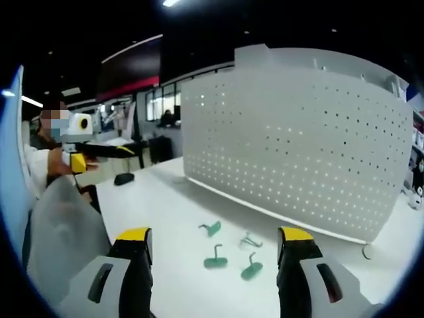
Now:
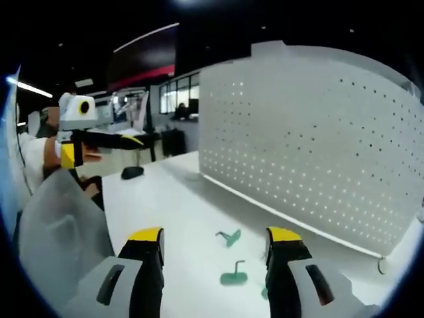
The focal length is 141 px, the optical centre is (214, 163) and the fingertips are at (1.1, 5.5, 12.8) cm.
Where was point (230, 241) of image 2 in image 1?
[210, 231]
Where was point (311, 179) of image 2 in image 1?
[291, 177]
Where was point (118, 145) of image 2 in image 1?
[114, 155]
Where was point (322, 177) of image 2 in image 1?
[301, 175]
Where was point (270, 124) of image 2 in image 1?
[250, 131]
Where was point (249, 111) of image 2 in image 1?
[230, 120]
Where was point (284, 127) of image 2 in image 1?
[265, 132]
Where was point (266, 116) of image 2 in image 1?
[246, 123]
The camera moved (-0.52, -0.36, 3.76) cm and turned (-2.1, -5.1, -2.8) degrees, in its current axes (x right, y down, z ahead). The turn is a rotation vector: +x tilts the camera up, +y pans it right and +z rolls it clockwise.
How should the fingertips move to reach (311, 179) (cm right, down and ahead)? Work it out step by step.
Match in image 1: (291, 177)
Lens distortion: too large to triangulate
Depth by eye ≈ 23.9 cm
Right of the camera ≈ 20.1 cm
Down from the camera ≈ 3.2 cm
Offset = (right, down, depth) − fingertips = (20.1, 3.2, 23.9) − (1.1, 5.5, 12.8) = (19.0, -2.3, 11.1) cm
Would the fingertips close on that exact spot? no
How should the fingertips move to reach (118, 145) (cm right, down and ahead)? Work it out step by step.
Match in image 1: (114, 155)
Lens distortion: too large to triangulate
Depth by eye ≈ 22.5 cm
Right of the camera ≈ -18.5 cm
Down from the camera ≈ -3.5 cm
Offset = (right, down, depth) − fingertips = (-18.5, -3.5, 22.5) − (1.1, 5.5, 12.8) = (-19.6, -9.0, 9.7) cm
Would the fingertips close on that exact spot? no
